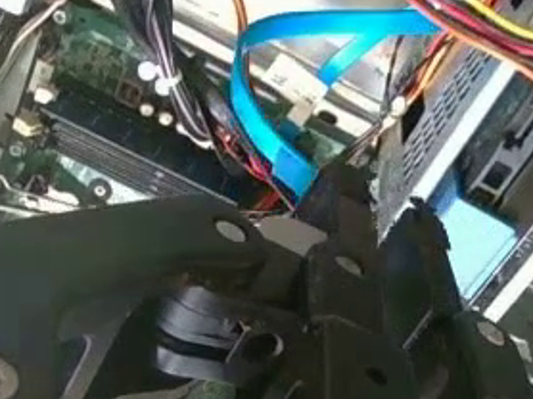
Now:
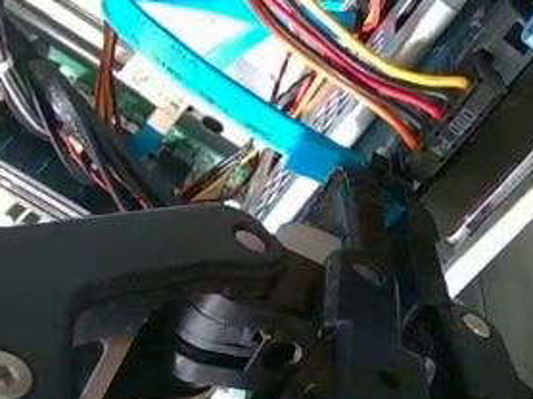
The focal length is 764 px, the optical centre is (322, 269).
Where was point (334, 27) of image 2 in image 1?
[481, 6]
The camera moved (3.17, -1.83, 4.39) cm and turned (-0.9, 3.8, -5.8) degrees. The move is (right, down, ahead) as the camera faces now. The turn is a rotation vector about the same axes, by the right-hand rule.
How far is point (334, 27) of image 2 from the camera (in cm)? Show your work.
Same point in image 1: (481, 6)
Lens distortion: small
With the camera's turn undone = (481, 6) rotated by (0.9, -3.8, 5.8) degrees = (456, 11)
Parallax in x = 456 - 334 = 122 px
Pixels from centre = 456 - 322 = 134 px
Depth = (focal length * move right - pixels from centre * move ahead) / parallax = (764 * 3.17 - 134 * 4.39) / 122 = (2421.88 - 588.26) / 122 = 1833.62 / 122 = 15.0 cm
